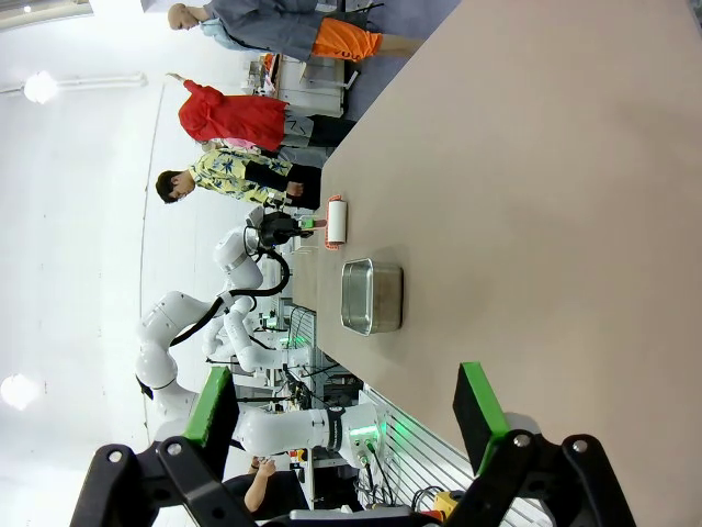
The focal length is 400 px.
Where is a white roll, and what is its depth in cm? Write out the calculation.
Position in the image: (337, 208)
Edge pixels: (336, 242), (337, 201)
Size in the image = sqrt((337 - 336)^2 + (242 - 201)^2) = 41 px
True size ≈ 10.0 cm
Depth = focal length * true size / size in the image = 400 * 10.0 / 41 = 97.6 cm
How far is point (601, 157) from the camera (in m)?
0.267
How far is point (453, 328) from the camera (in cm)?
48.5
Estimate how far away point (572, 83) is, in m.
0.291
